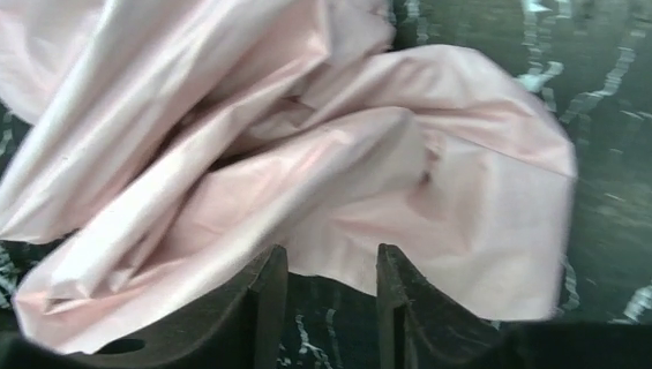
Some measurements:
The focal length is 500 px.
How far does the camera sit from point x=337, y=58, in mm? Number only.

195

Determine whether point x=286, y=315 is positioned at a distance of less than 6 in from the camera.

No.

